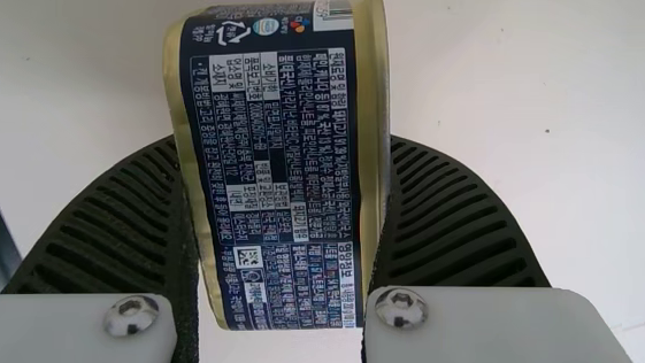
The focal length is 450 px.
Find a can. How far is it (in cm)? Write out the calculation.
Location: (277, 86)
Opposite edges: (182, 176), (388, 155)
Span in the image = √((388 - 182)² + (176 - 155)²) = 207 px
Real span ≈ 4.5 cm
Distance = focal length × real span / span in the image = 450 × 4.5 / 207 = 9.8 cm
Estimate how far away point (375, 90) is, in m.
0.09
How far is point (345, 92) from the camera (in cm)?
9.2
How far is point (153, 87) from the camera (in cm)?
17.5
